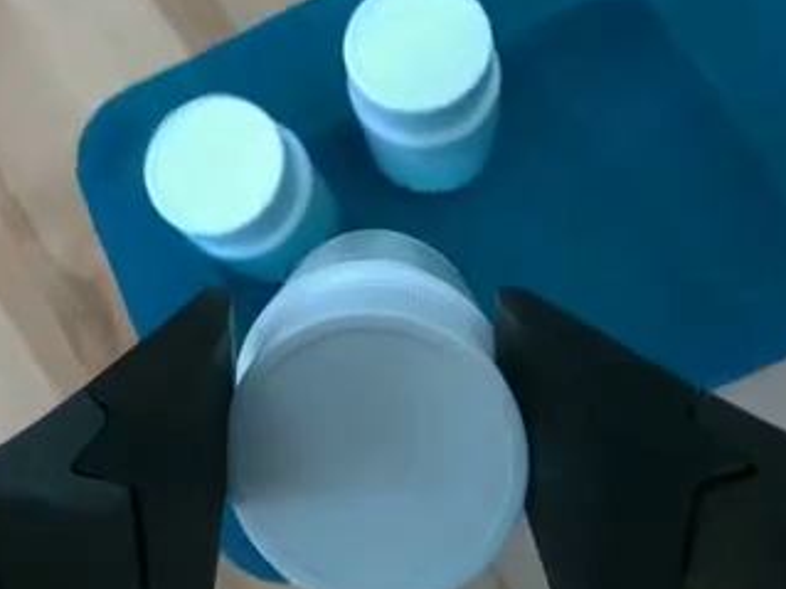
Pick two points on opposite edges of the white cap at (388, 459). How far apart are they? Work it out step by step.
True span ≈ 3.3 cm
Endpoints: (230, 459), (526, 459)
Span in pixels = 526 - 230 = 296 px
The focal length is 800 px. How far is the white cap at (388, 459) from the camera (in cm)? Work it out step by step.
Distance from the camera = focal length × true span / span in pixels = 800 × 3.3 / 296 = 8.9 cm
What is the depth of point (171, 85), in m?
0.21
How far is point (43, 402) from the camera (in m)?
0.26
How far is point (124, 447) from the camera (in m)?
0.06
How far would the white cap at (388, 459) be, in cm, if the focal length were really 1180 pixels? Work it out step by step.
Distance from the camera = focal length × true span / span in pixels = 1180 × 3.3 / 296 = 13.2 cm
